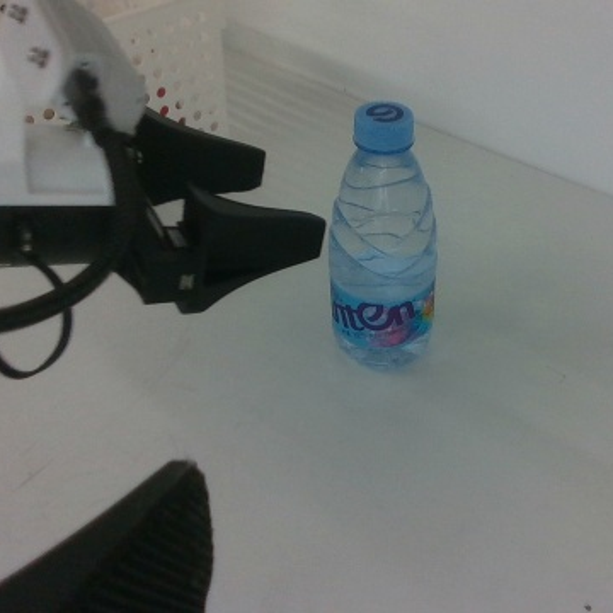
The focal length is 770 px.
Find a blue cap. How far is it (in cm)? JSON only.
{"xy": [385, 118], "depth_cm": 39.9}
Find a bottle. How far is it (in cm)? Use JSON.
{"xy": [385, 220], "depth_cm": 42.5}
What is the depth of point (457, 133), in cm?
74.2
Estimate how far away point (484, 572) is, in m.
0.391
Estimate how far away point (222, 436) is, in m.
0.455
